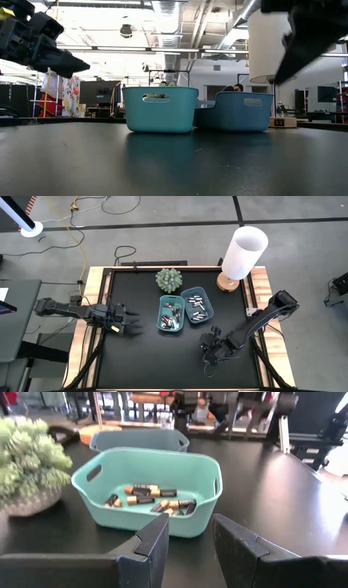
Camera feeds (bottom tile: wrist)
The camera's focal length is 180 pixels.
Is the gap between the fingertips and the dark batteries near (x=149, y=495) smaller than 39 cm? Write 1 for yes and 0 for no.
1
